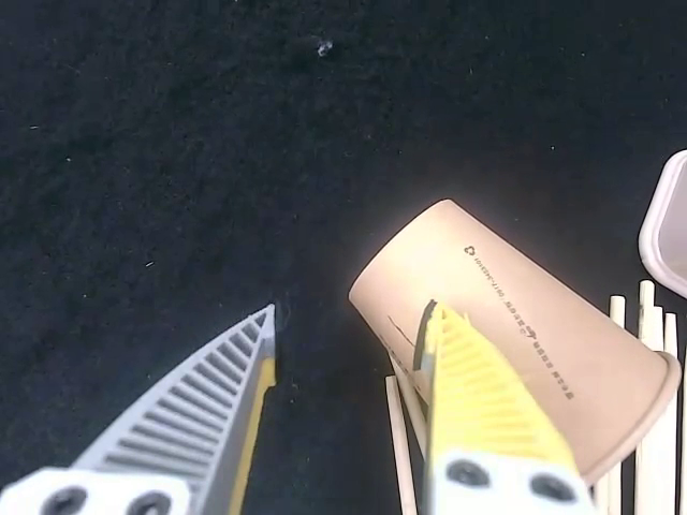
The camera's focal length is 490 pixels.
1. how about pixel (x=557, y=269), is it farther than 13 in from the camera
No
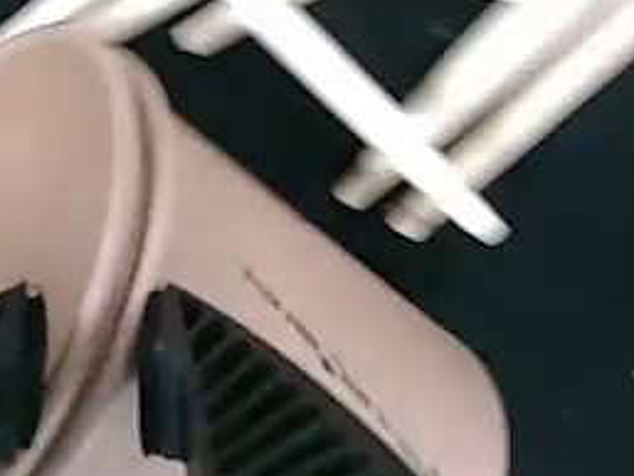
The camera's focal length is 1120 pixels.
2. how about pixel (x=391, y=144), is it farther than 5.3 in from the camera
Yes
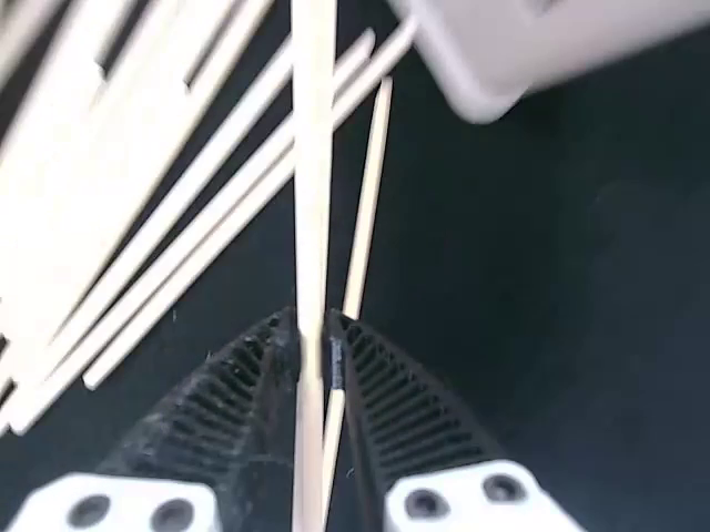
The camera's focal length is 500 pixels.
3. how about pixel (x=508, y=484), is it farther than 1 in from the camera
Yes
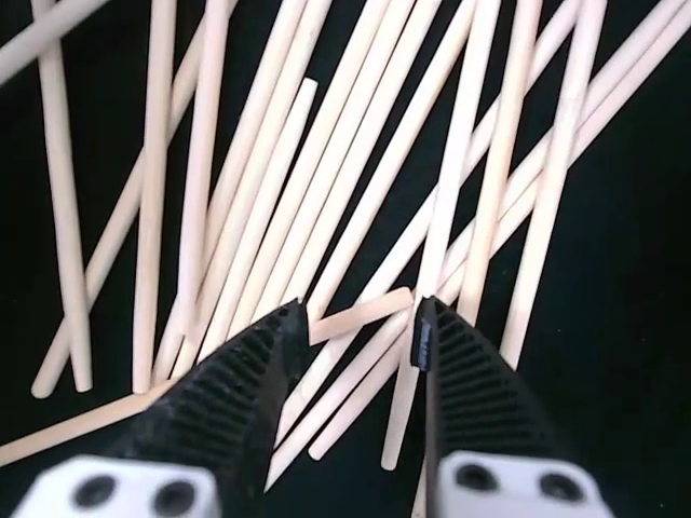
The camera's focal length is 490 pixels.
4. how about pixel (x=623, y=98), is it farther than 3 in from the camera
Yes
